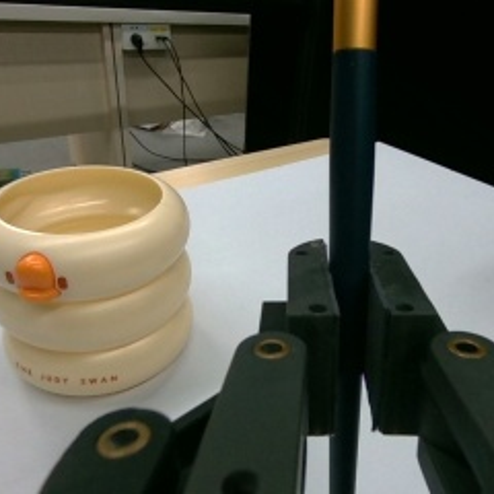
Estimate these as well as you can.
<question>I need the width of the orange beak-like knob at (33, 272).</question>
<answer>0.017 m</answer>
